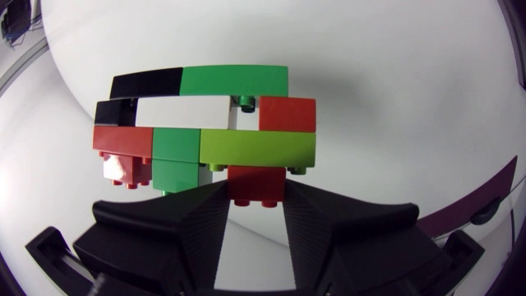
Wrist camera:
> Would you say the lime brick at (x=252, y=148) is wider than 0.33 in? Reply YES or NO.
YES
